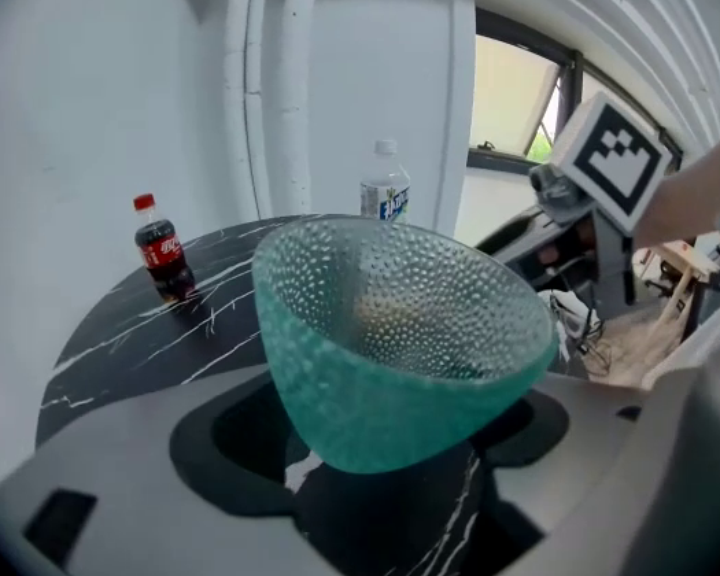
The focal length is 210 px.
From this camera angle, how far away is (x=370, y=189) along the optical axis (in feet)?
0.866

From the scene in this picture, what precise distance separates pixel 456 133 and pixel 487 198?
1.955ft

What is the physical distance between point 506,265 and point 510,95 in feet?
5.269

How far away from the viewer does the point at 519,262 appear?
127mm

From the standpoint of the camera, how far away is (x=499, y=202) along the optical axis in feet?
3.545

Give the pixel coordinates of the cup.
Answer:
(395, 338)

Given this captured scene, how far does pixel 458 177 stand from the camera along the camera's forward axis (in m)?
0.738

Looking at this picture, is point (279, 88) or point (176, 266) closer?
point (176, 266)

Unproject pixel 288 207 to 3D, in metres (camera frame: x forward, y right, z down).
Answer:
(0.611, -0.230, -0.252)

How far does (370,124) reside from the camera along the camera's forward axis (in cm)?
60.9

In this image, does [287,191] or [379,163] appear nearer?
[379,163]

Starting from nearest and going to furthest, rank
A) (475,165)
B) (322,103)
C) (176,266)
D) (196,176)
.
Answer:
(176,266) → (322,103) → (196,176) → (475,165)

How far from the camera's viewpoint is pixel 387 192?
0.256m

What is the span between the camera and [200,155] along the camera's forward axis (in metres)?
0.568

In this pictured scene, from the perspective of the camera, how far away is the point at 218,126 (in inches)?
19.01

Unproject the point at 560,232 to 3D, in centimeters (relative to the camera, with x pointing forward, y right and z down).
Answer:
(10.3, 13.7, -3.4)

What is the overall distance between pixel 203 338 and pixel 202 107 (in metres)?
0.820

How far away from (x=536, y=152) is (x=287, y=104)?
1.675m
